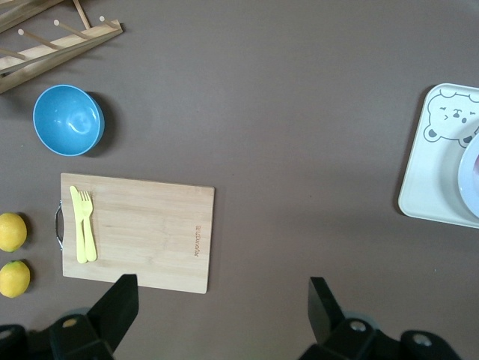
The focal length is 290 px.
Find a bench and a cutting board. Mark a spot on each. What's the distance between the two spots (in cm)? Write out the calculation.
Bench: pixel (299, 164), depth: about 59.3 cm
Cutting board: pixel (150, 233), depth: about 61.9 cm
Gap in the image plane: about 34.6 cm
Depth gap = 61.9 - 59.3 = 2.6 cm
Straight-line distance = sqrt(gap in the image plane^2 + depth gap^2) = sqrt(34.6^2 + 2.6^2) = 34.7 cm
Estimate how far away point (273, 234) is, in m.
0.619
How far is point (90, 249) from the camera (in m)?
0.626
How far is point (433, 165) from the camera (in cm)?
57.6
